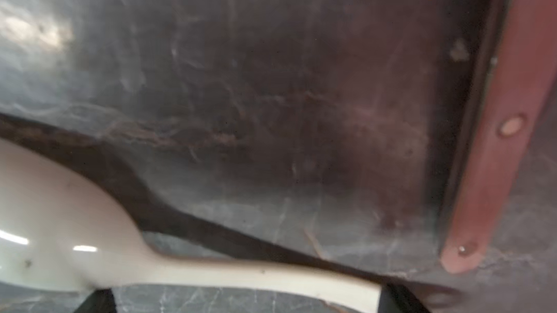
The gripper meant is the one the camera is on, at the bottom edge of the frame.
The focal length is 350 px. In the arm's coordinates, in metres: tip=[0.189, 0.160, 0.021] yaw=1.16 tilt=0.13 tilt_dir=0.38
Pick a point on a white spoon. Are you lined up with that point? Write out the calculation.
White spoon: at (11, 216)
Spot straight below the gripper: (246, 265)
Error right in the picture ≈ -0.054 m
Error up in the picture ≈ 0.032 m
Picture right, in the arm's axes = (cos(yaw), sin(yaw)) = (cos(1.16), sin(1.16)) = (0.399, 0.917)
Picture up, in the arm's axes = (-sin(yaw), cos(yaw)) = (-0.917, 0.399)
Move = error right × picture right + error up × picture up = -0.054 × (0.399, 0.917) + 0.032 × (-0.917, 0.399) = (-0.051, -0.037) m
New position = tip + move = (0.189, 0.160) + (-0.051, -0.037) = (0.138, 0.123) m
Length of the move = √((-0.051)² + (-0.037)²) = 0.063 m
Lined up (within 0.02 m)? 0.063 ≥ 0.02, so no
